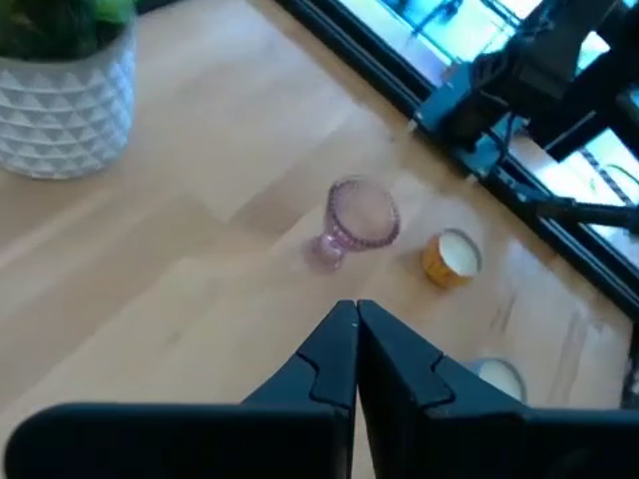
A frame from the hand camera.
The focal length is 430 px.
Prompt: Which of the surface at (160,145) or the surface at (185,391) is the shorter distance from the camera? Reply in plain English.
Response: The surface at (185,391) is in front.

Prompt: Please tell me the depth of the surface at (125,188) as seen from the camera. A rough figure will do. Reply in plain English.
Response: It's 38 centimeters away.

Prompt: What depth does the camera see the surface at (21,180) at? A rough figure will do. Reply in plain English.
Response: I'd estimate 35 centimeters.

